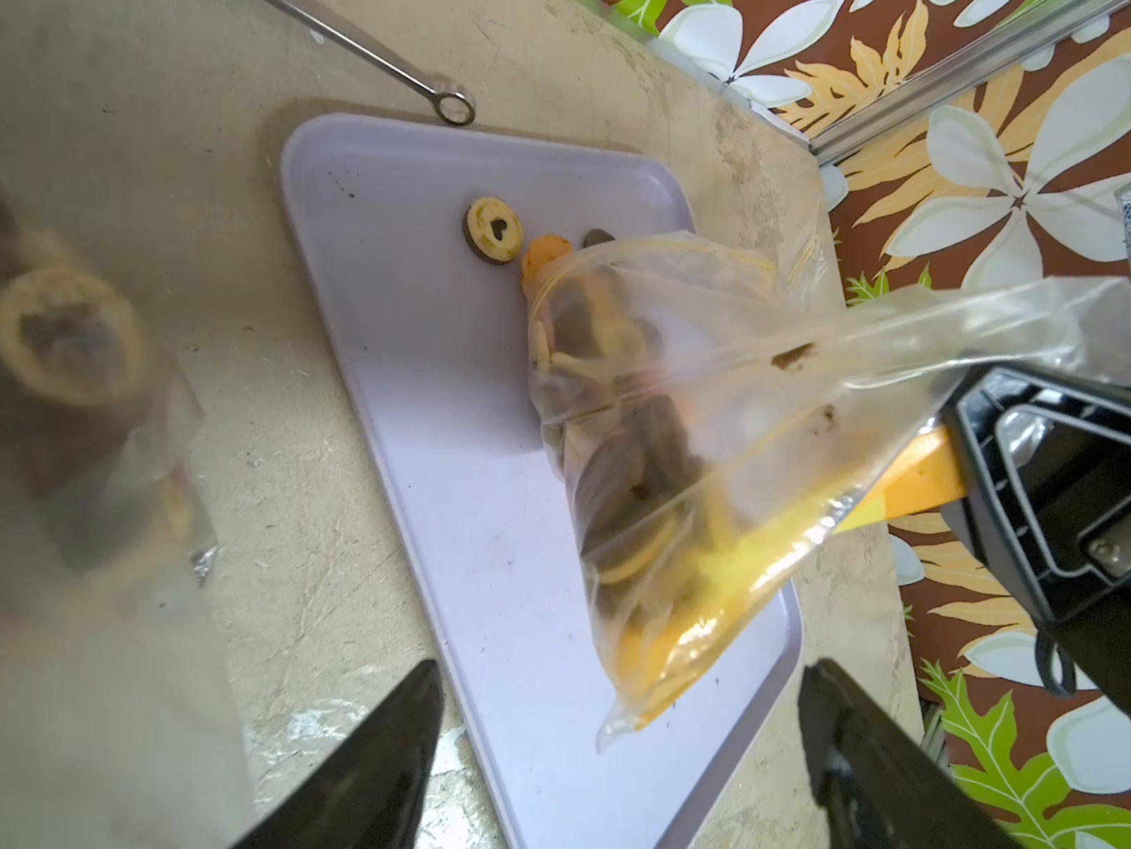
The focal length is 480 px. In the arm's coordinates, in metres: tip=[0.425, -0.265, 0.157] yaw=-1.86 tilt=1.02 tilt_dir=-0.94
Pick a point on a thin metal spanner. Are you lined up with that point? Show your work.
Thin metal spanner: at (370, 54)
Where the gripper would land if lowered vertically: (385, 626)
Gap right in the picture ≈ -0.042 m
Gap up in the picture ≈ 0.231 m
Picture right, in the arm's axes = (cos(yaw), sin(yaw)) = (cos(-1.86), sin(-1.86)) = (-0.285, -0.958)
Picture up, in the arm's axes = (-sin(yaw), cos(yaw)) = (0.958, -0.285)
Move = gap right * picture right + gap up * picture up = -0.042 * (-0.285, -0.958) + 0.231 * (0.958, -0.285) = (0.233, -0.026) m
New position = tip + move = (0.425, -0.265) + (0.233, -0.026) = (0.658, -0.291) m
Distance to move = sqrt(0.233^2 + (-0.026)^2) = 0.234 m
Lined up (within 0.02 m)? 0.234 >= 0.02, so no
